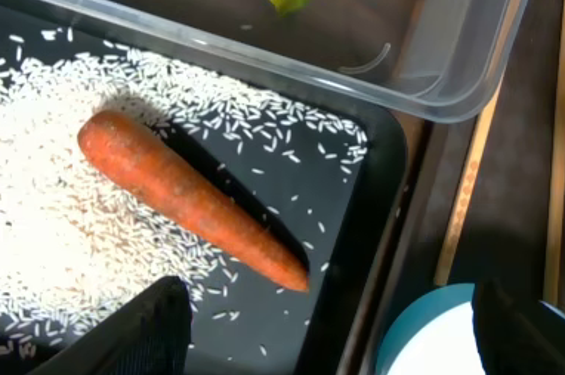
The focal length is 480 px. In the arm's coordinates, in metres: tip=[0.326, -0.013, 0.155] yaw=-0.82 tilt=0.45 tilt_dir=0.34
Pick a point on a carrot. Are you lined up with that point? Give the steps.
Carrot: pixel (124, 151)
Where the gripper would land: (273, 180)
Error right in the image ≈ -0.069 m
Error up in the image ≈ 0.017 m
Image right, in the arm's axes = (cos(yaw), sin(yaw)) = (cos(-0.82), sin(-0.82)) = (0.682, -0.731)
Image up, in the arm's axes = (-sin(yaw), cos(yaw)) = (0.731, 0.682)
Move = error right × image right + error up × image up = -0.069 × (0.682, -0.731) + 0.017 × (0.731, 0.682) = (-0.035, 0.062) m
Target = tip + move = (0.326, -0.013) + (-0.035, 0.062) = (0.291, 0.049) m
Distance to move = √((-0.035)² + 0.062²) = 0.071 m
Lined up (within 0.02 m)? 0.071 ≥ 0.02, so no
